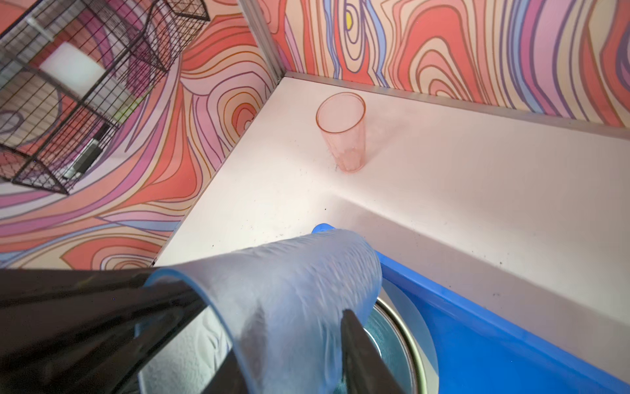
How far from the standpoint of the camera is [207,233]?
541 mm

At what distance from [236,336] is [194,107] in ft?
2.055

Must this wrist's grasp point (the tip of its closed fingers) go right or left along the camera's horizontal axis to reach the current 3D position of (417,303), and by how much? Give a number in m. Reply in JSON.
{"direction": "right", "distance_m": 0.177}

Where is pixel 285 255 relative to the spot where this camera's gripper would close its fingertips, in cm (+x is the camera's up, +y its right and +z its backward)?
(2.3, -0.7, -1.4)

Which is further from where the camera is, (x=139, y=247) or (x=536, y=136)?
(x=139, y=247)

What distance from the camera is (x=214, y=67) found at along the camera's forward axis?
0.576m

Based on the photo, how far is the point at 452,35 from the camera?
40.0 centimetres

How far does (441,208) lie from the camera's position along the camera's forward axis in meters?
0.386

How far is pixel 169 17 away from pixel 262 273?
0.587 meters

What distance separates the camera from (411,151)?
0.449 metres

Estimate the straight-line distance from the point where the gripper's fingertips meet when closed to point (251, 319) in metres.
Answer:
0.033

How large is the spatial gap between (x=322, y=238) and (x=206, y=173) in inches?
23.73

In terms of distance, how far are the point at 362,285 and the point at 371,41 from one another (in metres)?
0.531

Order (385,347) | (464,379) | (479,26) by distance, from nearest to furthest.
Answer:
(385,347), (464,379), (479,26)

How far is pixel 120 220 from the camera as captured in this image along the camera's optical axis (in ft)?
1.742

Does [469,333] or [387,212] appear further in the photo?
[387,212]

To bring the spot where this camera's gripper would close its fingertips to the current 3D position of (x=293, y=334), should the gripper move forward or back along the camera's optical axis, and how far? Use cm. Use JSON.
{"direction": "back", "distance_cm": 1.7}

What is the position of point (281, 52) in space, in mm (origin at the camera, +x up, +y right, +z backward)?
(409, -63, -673)

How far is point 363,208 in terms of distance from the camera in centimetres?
43.3

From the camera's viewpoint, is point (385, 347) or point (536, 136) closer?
point (385, 347)

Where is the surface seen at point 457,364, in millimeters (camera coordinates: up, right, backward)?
(-213, 211, -297)

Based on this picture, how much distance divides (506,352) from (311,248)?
345mm

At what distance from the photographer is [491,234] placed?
1.137 feet

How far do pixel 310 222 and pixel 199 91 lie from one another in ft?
1.409

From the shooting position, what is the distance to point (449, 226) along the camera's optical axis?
14.62 inches

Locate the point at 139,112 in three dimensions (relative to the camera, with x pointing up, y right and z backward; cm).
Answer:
(17.3, -35.9, -48.7)

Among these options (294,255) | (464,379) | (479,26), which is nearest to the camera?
(294,255)
